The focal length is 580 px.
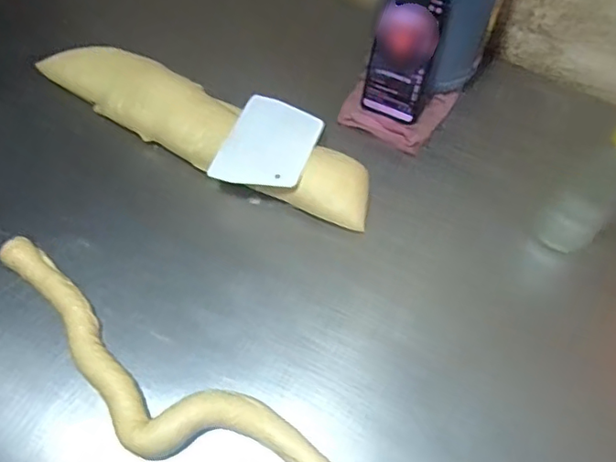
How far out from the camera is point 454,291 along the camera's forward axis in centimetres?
68.1

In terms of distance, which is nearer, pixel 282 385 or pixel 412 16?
pixel 282 385

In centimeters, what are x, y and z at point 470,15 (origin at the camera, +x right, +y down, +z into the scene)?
(19.4, -25.8, 71.0)

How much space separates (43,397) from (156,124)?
0.359 meters

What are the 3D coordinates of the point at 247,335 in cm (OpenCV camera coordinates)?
(-6.6, 11.3, 62.3)

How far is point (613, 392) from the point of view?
642 millimetres

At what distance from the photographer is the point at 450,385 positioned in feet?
2.015

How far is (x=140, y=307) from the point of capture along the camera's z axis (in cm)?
63.5

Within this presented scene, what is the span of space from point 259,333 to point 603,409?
0.378m

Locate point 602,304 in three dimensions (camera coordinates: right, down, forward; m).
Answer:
(0.347, 0.087, 0.694)

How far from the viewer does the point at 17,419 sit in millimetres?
576

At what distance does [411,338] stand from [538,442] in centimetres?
16.1

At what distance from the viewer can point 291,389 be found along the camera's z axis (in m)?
0.604

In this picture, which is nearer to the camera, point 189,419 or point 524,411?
point 189,419

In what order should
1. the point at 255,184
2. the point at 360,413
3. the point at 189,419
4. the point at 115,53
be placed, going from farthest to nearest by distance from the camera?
the point at 115,53
the point at 255,184
the point at 360,413
the point at 189,419

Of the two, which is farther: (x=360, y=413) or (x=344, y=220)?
(x=344, y=220)

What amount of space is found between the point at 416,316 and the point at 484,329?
7.7cm

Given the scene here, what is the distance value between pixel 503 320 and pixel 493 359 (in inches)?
2.08

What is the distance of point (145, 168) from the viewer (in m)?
0.738

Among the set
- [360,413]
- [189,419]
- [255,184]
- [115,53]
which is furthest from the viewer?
[115,53]

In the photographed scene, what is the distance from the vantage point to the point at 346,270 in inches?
26.67

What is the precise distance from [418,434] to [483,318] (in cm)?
15.6

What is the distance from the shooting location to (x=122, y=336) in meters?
0.614
